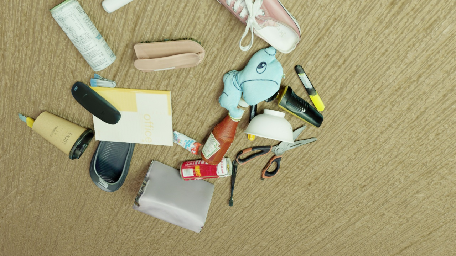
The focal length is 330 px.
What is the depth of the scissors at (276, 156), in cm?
84.4
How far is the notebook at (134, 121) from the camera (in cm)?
81.3
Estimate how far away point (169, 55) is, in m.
0.648
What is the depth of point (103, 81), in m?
0.763
